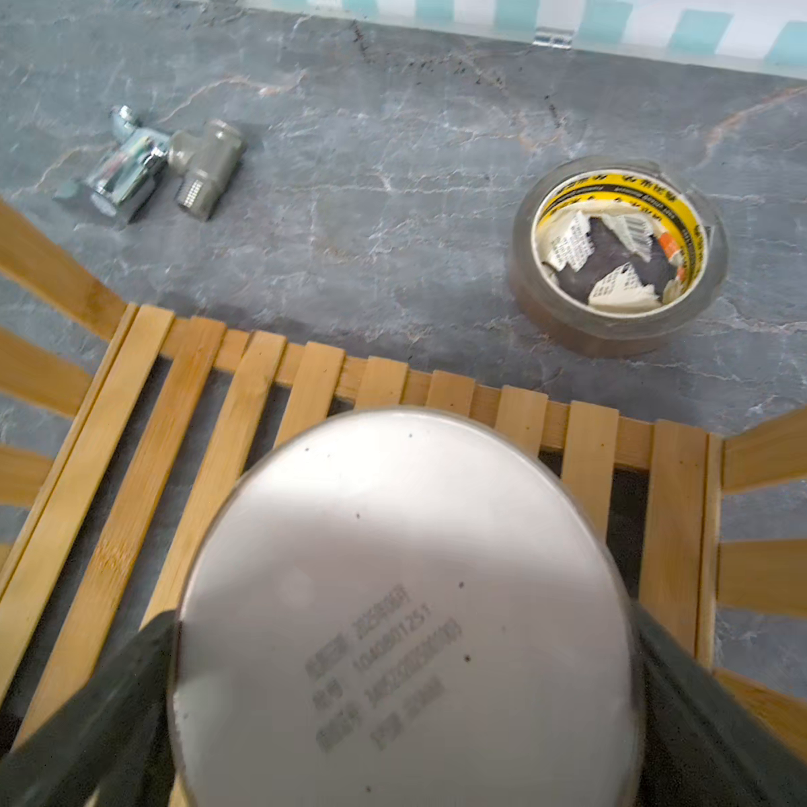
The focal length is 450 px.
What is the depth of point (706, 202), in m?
0.23
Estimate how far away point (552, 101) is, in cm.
28.4
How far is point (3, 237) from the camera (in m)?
0.16
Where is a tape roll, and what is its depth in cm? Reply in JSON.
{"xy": [632, 183], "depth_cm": 23.8}
